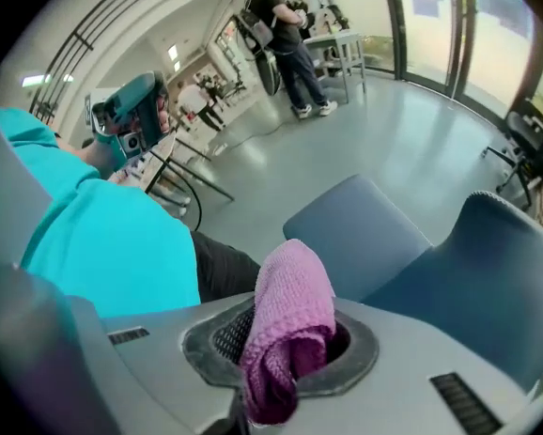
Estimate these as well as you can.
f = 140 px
[INFO] sensor-to-point (364,133) distance: 1.0 m
[INFO] measured depth of point (212,217): 1.5 m
[INFO] est. distance point (252,237) to point (260,111): 2.3 m
[INFO] viewer distance to point (357,291): 0.3 m
[INFO] range to point (240,196): 1.4 m
[INFO] closer to viewer point (260,111) vs point (252,237): Point (252,237)
